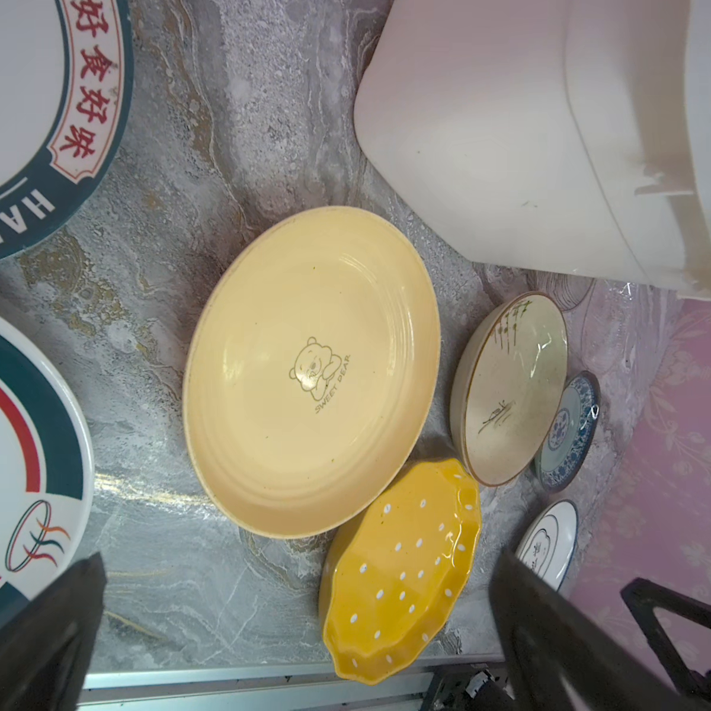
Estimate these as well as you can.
Prompt: Going by the photo, to move the cream plate near [512, 364] to where the pale yellow plate near [314, 346] is, would you go right or left?
Response: left

Prompt: For the cream plate near [512, 364] to reach the pale yellow plate near [314, 346], which depth direction relative to the camera is needed: farther or closer?
Response: closer

